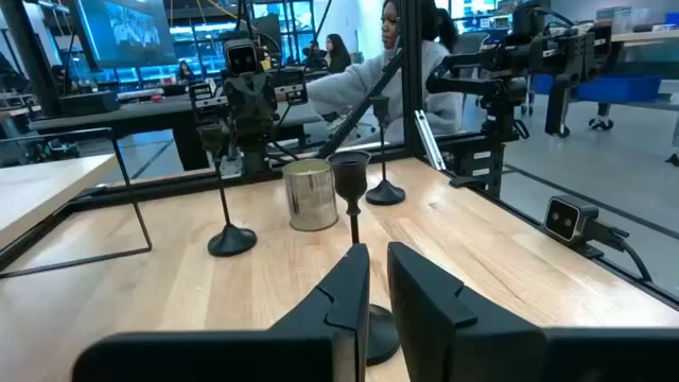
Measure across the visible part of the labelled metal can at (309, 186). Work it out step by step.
True size ~ 11.0 cm
Endpoints: (306, 160), (316, 231)
Apparent size = sqrt((316 - 306)**2 + (231 - 160)**2) = 72 px
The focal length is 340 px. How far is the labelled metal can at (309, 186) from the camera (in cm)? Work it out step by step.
Distance from the camera = focal length * true size / apparent size = 340 * 11.0 / 72 = 51.9 cm
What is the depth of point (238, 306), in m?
0.36
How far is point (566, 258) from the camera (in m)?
0.39
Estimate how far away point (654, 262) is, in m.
1.46
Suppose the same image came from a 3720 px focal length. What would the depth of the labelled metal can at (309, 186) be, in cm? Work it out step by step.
Distance from the camera = focal length * true size / apparent size = 3720 * 11.0 / 72 = 568.3 cm
